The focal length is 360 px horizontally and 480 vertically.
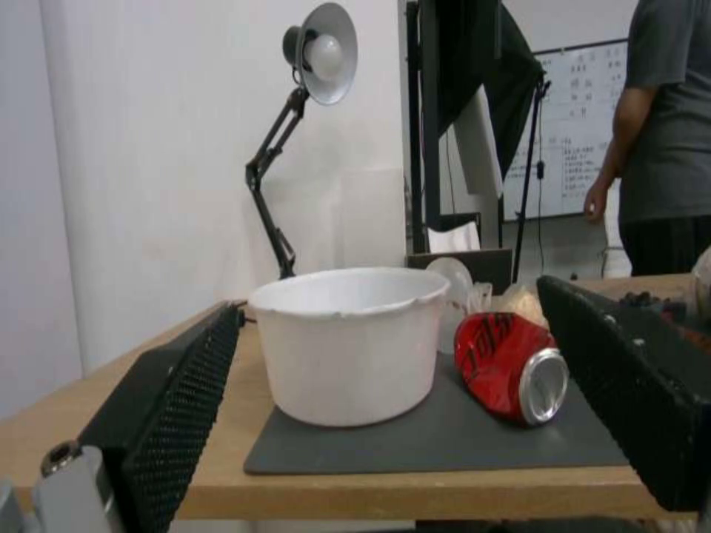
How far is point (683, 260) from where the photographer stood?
3.551ft

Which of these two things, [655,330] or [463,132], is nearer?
[655,330]

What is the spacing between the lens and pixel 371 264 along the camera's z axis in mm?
867

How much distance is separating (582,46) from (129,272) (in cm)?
288.0

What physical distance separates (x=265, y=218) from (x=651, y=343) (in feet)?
2.564

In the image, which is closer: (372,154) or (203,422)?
(203,422)

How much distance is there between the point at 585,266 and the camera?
2.832 m

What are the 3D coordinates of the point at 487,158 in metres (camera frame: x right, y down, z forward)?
(0.492, -0.326, 1.336)

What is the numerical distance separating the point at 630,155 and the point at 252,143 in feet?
3.943

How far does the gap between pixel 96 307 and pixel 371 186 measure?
786 mm

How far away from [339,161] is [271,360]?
60.3 centimetres

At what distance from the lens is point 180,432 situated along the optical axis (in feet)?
0.285

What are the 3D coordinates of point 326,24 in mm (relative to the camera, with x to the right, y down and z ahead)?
(-48, -320, 607)

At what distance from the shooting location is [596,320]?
0.307ft

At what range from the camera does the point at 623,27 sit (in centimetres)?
243.1

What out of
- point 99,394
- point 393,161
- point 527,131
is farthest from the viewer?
point 527,131

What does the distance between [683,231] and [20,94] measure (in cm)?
179.3

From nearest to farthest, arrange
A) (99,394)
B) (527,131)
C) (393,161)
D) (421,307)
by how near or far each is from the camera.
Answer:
1. (421,307)
2. (99,394)
3. (393,161)
4. (527,131)

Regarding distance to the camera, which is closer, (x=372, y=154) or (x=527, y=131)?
(x=372, y=154)

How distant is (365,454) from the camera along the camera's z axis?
29.8 cm

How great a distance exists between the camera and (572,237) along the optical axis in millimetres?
2811

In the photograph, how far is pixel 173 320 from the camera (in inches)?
38.12

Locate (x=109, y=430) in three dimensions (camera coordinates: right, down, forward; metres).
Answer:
(-0.051, 0.024, 0.074)
